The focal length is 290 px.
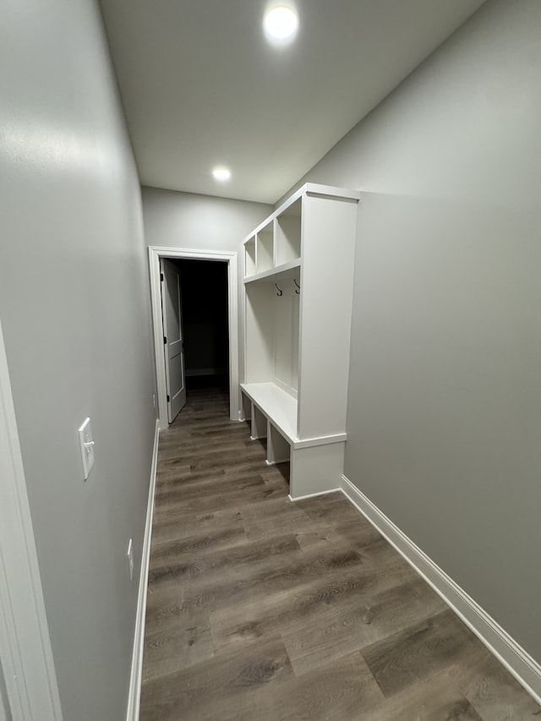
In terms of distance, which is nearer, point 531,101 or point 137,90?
point 531,101

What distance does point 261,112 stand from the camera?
192 cm

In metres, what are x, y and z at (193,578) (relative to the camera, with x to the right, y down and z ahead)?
(-0.42, 1.19, 1.58)

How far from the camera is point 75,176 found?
769 millimetres

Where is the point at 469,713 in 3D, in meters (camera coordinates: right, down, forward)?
(0.74, 1.31, 1.07)

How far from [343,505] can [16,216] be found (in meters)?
2.37

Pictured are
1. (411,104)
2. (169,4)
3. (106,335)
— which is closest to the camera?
(106,335)

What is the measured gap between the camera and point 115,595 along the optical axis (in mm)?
940

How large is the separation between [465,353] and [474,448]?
0.44 metres

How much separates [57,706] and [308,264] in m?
2.01

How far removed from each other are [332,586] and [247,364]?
2270mm

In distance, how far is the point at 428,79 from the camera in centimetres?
149

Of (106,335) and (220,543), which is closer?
(106,335)

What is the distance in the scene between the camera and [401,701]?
1101mm

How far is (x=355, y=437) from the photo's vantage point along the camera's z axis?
85.3 inches

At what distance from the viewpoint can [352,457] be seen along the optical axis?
221 centimetres

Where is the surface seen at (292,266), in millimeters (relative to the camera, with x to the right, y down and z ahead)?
(158, -686, 2115)

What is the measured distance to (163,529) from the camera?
75.7 inches

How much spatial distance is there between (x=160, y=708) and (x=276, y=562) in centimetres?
76

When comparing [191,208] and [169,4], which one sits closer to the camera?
[169,4]

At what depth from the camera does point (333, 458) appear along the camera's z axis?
2.29 m

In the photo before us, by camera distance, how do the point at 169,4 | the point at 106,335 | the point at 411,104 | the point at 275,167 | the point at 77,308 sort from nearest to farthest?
the point at 77,308 → the point at 106,335 → the point at 169,4 → the point at 411,104 → the point at 275,167

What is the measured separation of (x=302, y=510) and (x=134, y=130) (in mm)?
3011
